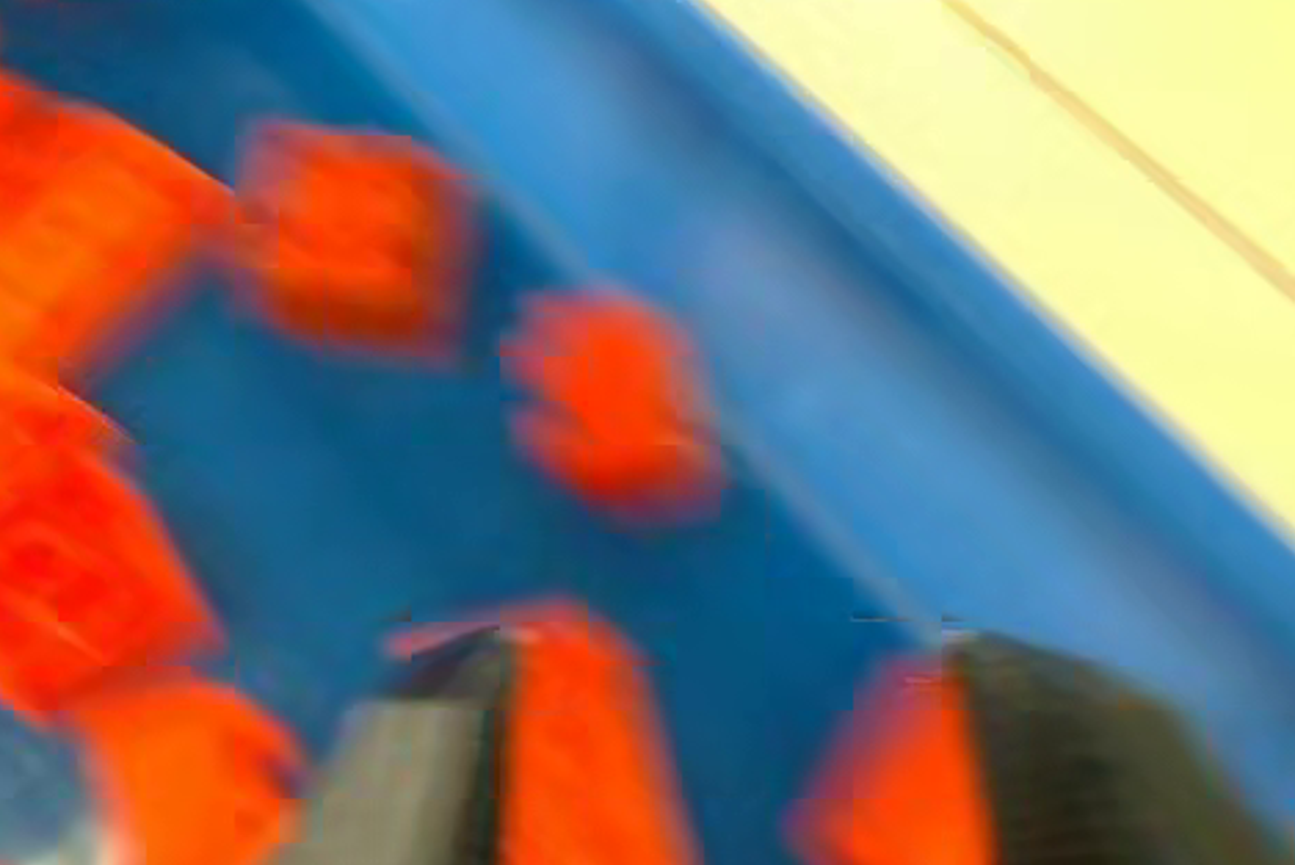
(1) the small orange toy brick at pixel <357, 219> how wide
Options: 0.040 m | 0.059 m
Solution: 0.040 m
